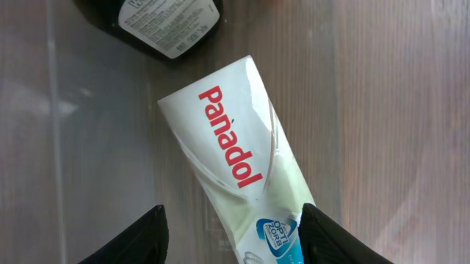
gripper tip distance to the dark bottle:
3 inches
